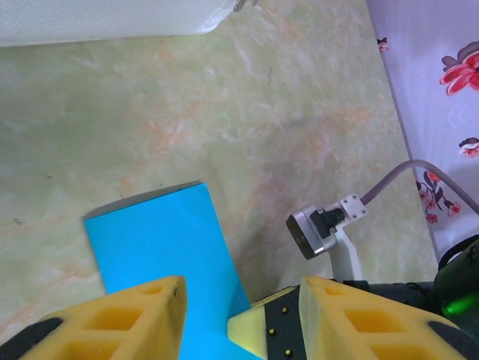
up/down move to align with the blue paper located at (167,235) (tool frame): down by 7.4 cm
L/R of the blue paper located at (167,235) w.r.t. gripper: left
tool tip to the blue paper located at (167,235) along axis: 10.5 cm
